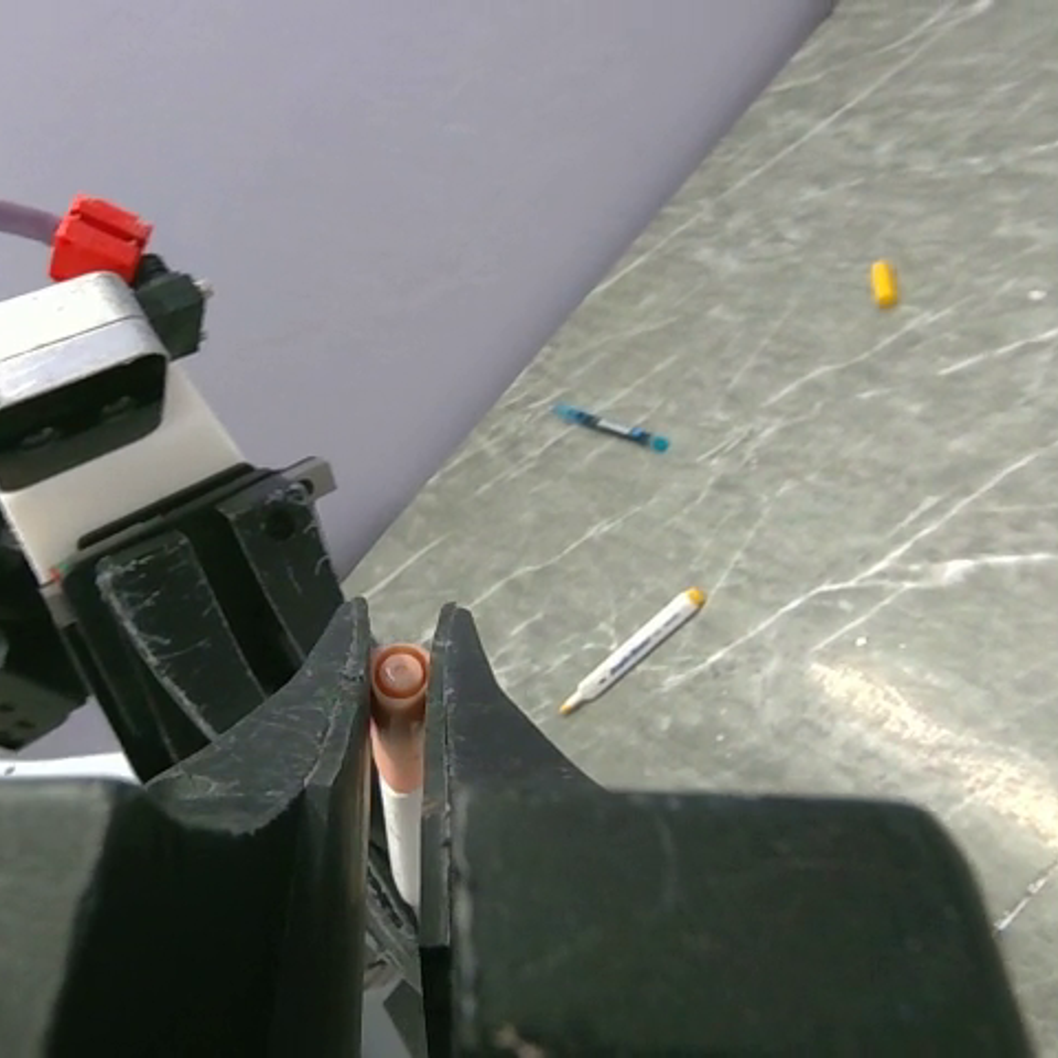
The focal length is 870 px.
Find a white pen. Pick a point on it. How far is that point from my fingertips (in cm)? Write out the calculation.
Where the fingertips would meet: at (406, 633), depth: about 14.9 cm
White pen: at (682, 607), depth: about 52.0 cm
Forward = object depth - fingertip depth = 52.0 - 14.9 = 37.1 cm
Right of the fingertips: about 15.2 cm
Down from the fingertips: about 3.1 cm
Total distance = sqrt(forward^2 + right^2 + down^2) = sqrt(37.1^2 + 15.2^2 + 3.1^2) = 40.2 cm
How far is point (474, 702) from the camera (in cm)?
10.0
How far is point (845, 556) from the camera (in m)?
0.484
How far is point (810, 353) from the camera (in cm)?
56.9
